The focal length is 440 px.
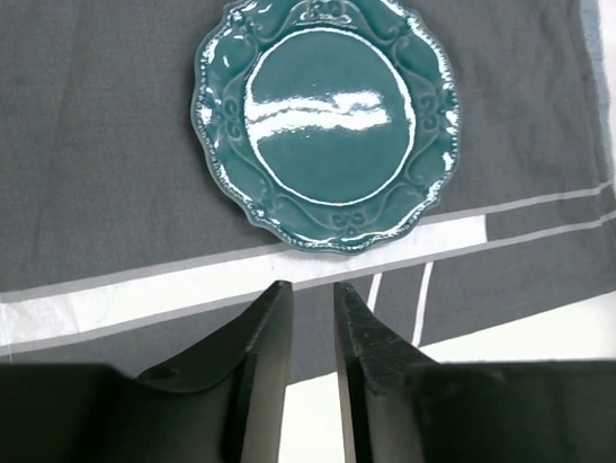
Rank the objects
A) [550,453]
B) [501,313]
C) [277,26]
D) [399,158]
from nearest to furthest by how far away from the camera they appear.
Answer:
1. [550,453]
2. [277,26]
3. [399,158]
4. [501,313]

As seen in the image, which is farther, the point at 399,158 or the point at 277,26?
the point at 399,158

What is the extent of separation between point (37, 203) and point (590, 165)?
45.5 centimetres

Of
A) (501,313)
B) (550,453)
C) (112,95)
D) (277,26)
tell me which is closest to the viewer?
(550,453)

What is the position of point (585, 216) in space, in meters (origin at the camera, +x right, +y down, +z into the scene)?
(0.262, -0.014, 0.403)

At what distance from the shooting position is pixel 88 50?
0.946 ft

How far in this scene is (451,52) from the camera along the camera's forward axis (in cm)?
36.3

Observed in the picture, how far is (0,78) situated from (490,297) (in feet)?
1.28

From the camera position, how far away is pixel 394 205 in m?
0.34

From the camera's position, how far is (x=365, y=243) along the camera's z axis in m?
0.33

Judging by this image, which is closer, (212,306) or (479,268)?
(212,306)

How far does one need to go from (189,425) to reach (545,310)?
1.368 ft

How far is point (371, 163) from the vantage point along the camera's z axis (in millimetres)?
342

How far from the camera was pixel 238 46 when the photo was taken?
307mm

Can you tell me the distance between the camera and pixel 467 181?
1.215ft

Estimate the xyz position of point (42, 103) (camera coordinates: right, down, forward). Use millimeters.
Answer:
(-165, -80, 281)

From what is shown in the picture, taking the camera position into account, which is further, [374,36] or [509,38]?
[509,38]

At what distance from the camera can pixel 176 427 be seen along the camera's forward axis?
0.05 metres

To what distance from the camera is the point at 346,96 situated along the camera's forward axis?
0.34 meters

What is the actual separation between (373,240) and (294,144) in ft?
0.30

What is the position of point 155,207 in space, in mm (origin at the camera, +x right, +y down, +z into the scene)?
(-101, -16, 298)

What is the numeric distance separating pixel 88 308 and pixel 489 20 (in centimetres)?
38.6

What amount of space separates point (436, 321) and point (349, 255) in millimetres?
103
